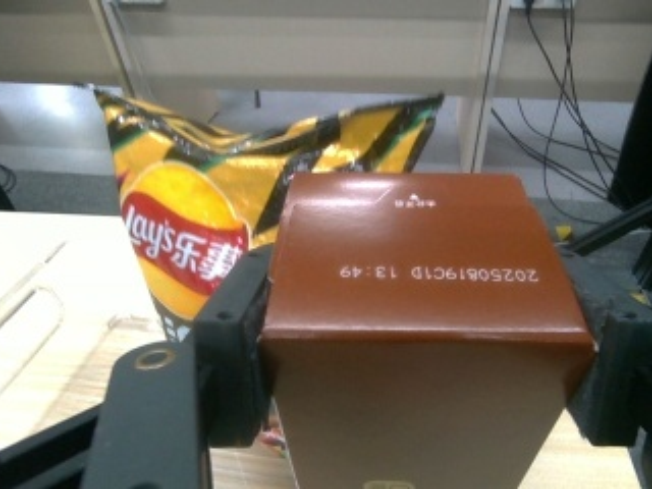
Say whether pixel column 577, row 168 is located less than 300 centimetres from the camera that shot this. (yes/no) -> yes
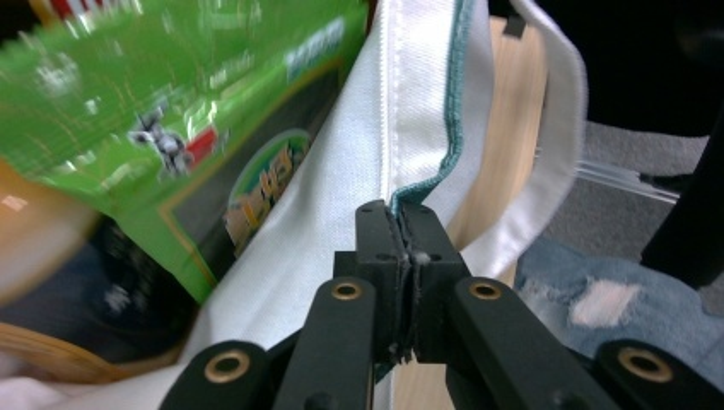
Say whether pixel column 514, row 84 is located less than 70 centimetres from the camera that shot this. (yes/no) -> yes
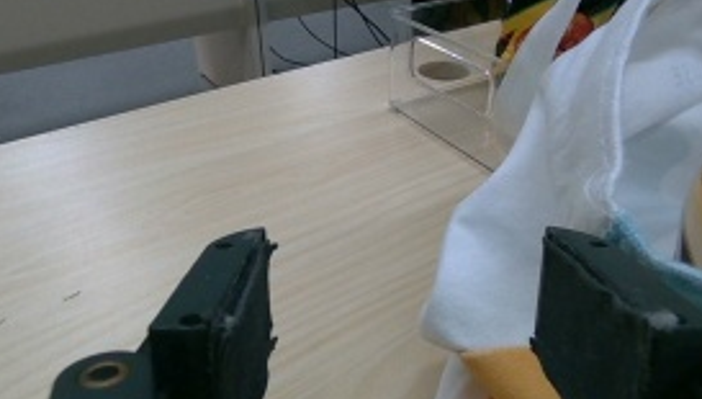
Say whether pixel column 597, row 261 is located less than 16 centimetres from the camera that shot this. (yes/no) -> yes
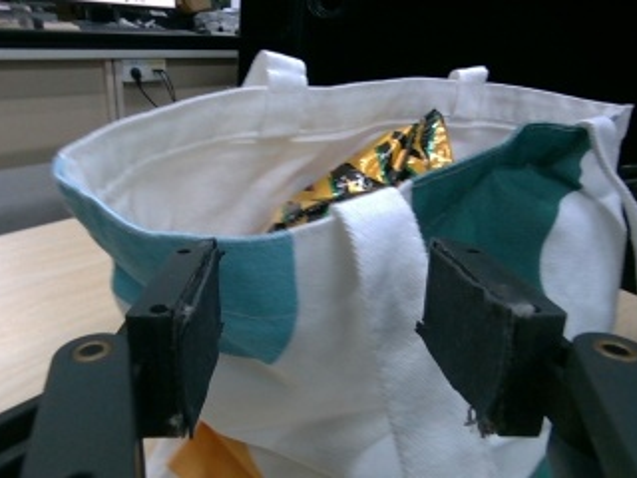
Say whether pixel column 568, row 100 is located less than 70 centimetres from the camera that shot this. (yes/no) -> yes
